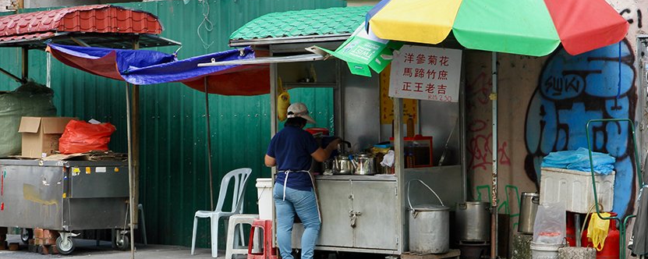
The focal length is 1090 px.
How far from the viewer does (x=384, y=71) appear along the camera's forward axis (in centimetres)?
1180

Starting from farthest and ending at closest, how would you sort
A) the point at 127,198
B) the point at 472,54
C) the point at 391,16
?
the point at 127,198 > the point at 472,54 > the point at 391,16

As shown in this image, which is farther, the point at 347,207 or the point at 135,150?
the point at 135,150

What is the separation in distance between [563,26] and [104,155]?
20.7 ft

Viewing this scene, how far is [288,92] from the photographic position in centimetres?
1247

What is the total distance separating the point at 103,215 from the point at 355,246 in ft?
12.1

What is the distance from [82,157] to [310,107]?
9.41ft

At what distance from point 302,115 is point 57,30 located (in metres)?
3.22

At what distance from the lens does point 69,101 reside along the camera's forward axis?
15.3 m

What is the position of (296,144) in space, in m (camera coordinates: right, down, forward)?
(-0.28, 0.16, 11.14)

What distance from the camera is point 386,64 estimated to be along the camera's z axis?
10.0m

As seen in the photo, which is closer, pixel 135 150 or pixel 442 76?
pixel 442 76

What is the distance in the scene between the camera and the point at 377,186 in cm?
1089

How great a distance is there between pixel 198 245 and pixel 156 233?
0.75 meters

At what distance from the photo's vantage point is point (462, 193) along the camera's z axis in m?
11.5

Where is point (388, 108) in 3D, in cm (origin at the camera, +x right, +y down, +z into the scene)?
(71, -23, 1188)

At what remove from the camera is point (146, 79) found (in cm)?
1215

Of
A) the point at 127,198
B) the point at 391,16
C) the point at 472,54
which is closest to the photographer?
the point at 391,16

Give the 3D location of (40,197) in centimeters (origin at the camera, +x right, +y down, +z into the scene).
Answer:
(-342, 82, 1318)

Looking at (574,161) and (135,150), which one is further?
(135,150)

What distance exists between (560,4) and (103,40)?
6.23m

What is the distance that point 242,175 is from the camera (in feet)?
43.1

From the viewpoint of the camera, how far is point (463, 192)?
11.4 metres
